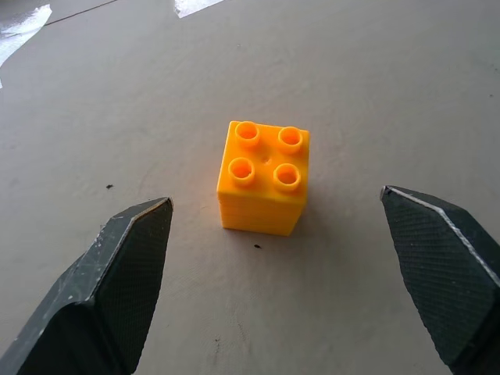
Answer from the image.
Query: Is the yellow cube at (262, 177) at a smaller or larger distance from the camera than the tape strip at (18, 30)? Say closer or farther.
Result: Closer
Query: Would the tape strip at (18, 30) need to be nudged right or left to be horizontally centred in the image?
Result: Right
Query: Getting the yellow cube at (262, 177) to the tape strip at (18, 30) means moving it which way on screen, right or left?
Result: Left
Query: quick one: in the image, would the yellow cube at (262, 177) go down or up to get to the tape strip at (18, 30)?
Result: Up
